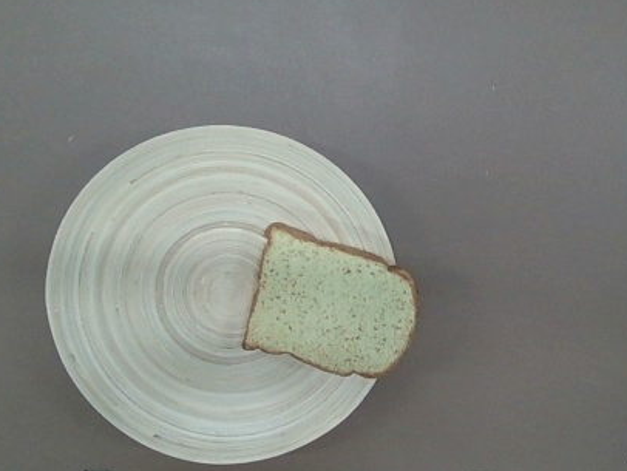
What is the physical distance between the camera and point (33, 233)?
21.04 inches

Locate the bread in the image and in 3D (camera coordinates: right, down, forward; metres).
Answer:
(335, 304), at (0.019, 0.060, 0.513)

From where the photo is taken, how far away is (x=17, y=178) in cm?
52.5

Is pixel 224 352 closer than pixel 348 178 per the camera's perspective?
No

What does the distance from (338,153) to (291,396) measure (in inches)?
8.90

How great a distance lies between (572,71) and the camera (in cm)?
53.8

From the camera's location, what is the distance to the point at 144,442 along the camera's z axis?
0.54 metres

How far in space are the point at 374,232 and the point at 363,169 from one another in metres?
0.07

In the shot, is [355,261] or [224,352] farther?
[224,352]

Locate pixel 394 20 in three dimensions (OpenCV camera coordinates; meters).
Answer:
(0.070, -0.185, 0.522)

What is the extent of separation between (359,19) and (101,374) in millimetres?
383

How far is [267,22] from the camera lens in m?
0.52

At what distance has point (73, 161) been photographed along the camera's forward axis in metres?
0.53

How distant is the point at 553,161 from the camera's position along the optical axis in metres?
0.55

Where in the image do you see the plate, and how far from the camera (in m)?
(155, 346), 0.542 m

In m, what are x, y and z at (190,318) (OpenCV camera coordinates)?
(-0.111, 0.076, 0.546)

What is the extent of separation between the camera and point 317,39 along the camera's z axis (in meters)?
0.52

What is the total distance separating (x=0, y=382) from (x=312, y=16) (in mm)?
433

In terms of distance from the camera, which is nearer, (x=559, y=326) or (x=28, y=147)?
(x=28, y=147)
